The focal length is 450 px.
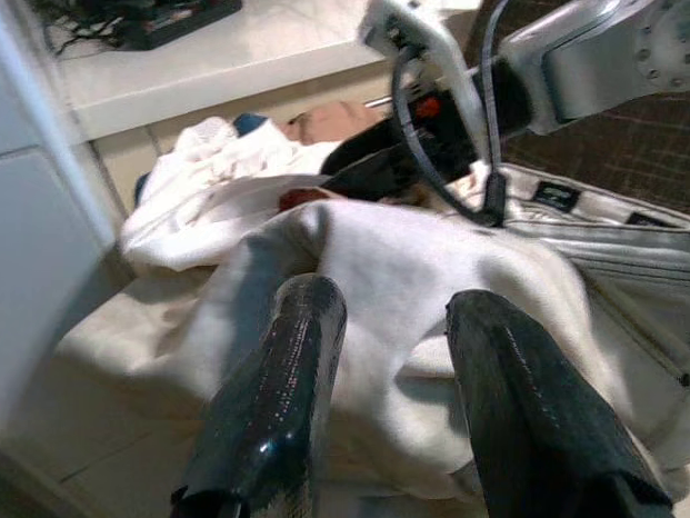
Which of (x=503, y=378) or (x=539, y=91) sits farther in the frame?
(x=539, y=91)

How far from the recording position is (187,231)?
11.55 inches

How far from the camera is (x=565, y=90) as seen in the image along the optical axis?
0.774ft

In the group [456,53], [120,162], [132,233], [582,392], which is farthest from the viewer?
[120,162]

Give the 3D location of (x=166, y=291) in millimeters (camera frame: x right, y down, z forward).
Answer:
(-115, 21, 292)

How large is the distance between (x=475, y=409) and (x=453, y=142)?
191 mm

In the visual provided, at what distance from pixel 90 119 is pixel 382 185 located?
0.397 m

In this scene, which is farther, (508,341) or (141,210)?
(141,210)

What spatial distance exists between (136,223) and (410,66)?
19.5 centimetres

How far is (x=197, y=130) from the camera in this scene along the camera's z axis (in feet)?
1.473

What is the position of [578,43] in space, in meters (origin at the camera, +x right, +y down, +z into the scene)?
(0.117, -0.108, 0.224)

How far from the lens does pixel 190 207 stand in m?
0.324

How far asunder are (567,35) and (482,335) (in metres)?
0.216

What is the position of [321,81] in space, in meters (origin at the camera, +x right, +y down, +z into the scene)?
(-0.032, -0.242, 0.618)

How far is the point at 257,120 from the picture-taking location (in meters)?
0.477

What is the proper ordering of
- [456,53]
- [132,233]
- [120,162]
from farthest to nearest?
[120,162] → [132,233] → [456,53]

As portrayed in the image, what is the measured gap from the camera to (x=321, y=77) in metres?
0.616

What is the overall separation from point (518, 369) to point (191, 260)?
0.782 feet

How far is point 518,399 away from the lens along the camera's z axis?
0.219ft

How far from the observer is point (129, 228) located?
28.9 cm

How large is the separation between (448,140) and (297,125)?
354 mm

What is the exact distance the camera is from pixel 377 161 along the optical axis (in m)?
0.247

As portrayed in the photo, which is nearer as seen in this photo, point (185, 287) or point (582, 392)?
point (582, 392)
